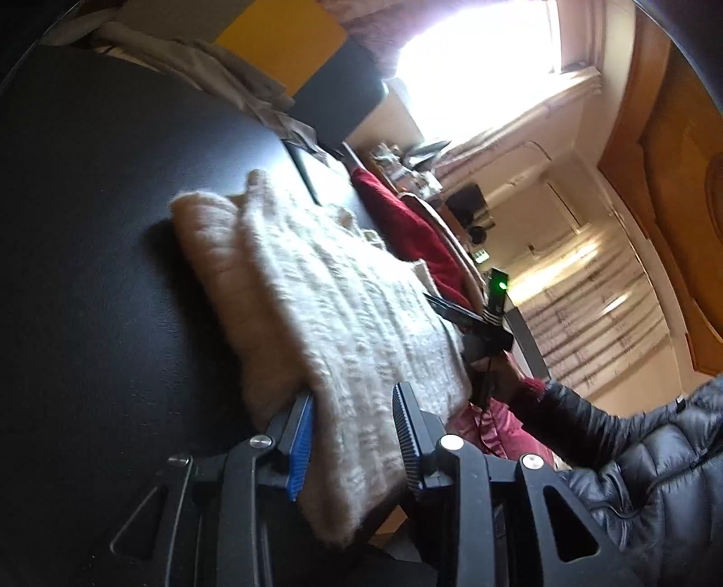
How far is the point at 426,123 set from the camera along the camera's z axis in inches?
60.30

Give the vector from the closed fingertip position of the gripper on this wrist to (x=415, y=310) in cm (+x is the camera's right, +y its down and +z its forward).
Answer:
(6.1, -3.7, 15.2)

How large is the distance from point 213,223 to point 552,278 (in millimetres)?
3495

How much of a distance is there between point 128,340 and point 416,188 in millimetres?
1776

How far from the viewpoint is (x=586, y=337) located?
2.463m

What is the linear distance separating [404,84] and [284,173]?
1.431 m

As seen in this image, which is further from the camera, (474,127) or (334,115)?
(474,127)

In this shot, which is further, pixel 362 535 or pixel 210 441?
pixel 362 535

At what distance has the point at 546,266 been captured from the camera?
8.834 ft

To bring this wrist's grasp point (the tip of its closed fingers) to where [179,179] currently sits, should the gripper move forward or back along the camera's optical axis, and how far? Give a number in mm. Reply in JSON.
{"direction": "forward", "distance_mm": 33}

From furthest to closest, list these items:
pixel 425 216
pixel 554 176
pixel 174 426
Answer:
pixel 554 176 → pixel 425 216 → pixel 174 426

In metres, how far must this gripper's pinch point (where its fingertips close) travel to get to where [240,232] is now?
0.106

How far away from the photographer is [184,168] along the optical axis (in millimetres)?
174

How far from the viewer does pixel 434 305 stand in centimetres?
38.3

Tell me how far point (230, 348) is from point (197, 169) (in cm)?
16.7

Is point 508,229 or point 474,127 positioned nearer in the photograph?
point 474,127

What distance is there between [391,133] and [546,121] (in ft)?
4.424

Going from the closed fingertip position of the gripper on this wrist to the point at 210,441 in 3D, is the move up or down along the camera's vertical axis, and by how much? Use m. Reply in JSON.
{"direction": "down", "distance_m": 0.022}

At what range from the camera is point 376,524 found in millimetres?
142

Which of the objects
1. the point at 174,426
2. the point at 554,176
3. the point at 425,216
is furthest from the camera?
the point at 554,176

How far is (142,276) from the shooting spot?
0.111m

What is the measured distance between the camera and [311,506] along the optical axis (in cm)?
10.6

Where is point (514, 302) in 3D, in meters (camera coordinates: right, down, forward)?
(1.871, -0.131, 2.891)

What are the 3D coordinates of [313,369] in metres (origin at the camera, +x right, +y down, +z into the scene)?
(-0.018, 0.024, 0.115)

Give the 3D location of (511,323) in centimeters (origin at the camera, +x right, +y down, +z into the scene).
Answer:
(180.8, 11.8, 286.7)

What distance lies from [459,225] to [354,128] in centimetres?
165.9

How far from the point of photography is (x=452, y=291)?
619mm
